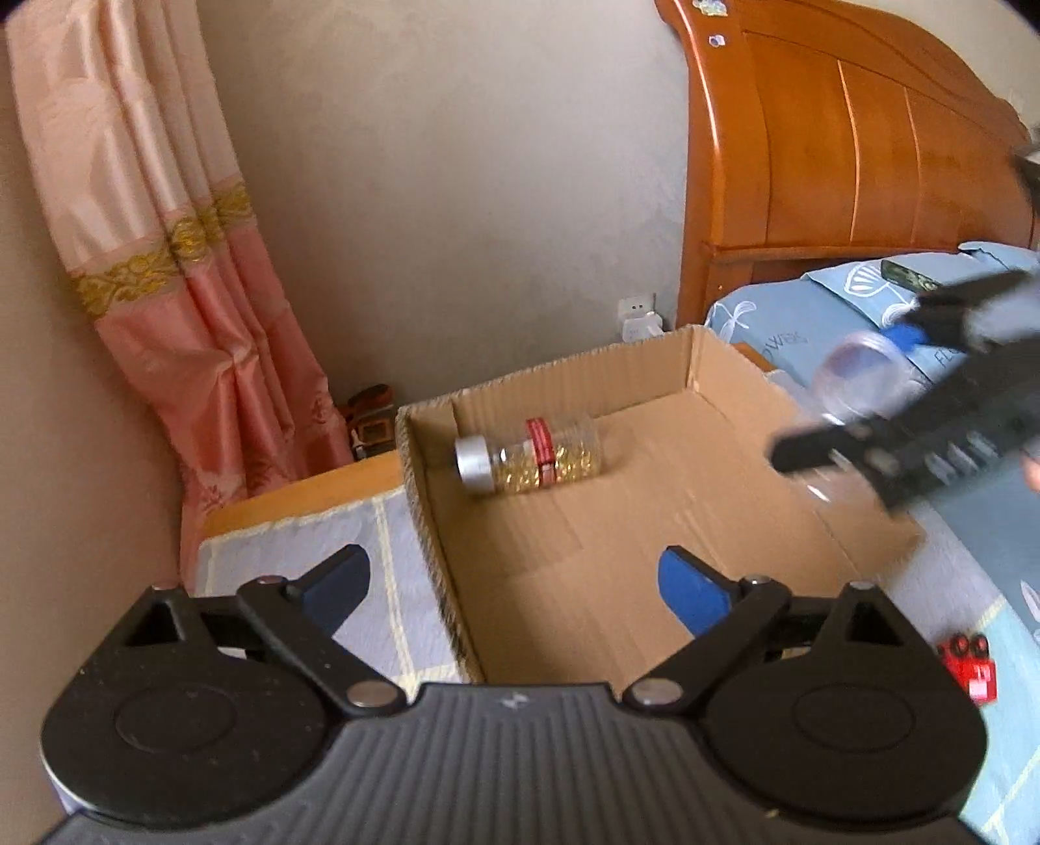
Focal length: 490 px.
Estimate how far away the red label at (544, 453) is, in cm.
32.4
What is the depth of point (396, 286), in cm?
82.1
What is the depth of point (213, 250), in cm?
44.4
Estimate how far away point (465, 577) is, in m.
0.287
